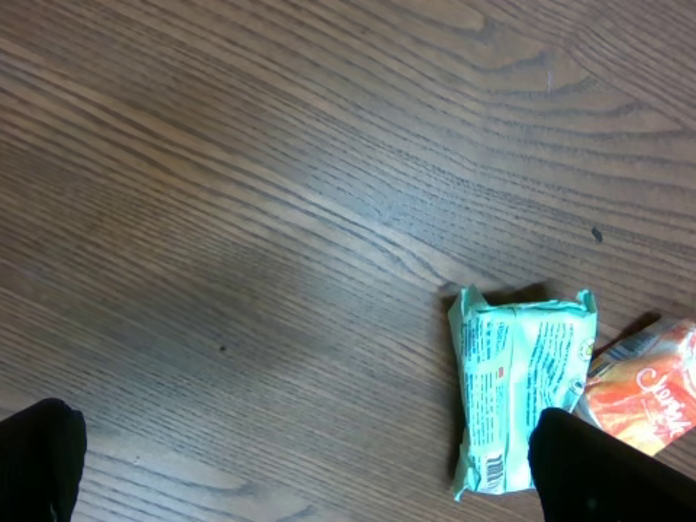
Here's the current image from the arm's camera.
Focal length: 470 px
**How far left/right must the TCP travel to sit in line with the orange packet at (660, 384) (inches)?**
7.5 inches right

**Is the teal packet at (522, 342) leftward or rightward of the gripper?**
Right

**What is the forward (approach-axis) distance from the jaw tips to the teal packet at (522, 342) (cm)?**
12.6 centimetres

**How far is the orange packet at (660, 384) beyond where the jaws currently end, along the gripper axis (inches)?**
4.9 inches

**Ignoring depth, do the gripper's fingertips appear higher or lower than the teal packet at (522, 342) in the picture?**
Lower

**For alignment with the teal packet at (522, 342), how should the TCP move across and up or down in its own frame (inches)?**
4.4 inches right and 2.7 inches down

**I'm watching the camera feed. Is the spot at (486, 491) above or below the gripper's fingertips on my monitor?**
Below

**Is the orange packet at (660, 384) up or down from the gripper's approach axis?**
Down

